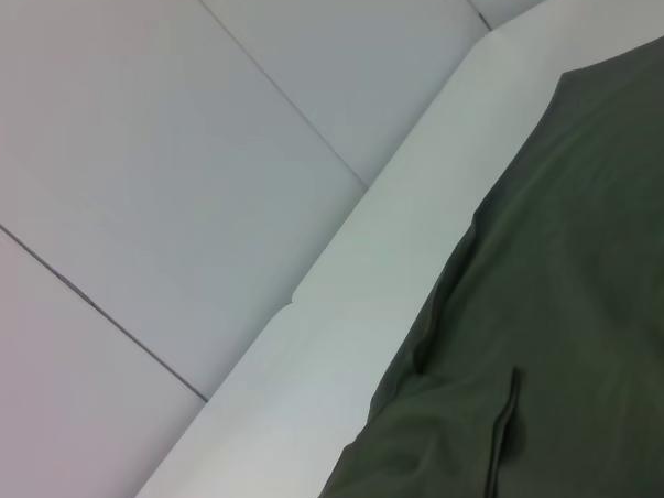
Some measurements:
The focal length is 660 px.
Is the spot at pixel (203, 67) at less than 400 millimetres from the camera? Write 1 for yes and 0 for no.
0

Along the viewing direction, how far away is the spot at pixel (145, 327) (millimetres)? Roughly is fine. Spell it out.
Eight hundred seventeen millimetres.

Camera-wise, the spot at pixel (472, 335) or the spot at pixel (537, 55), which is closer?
The spot at pixel (472, 335).

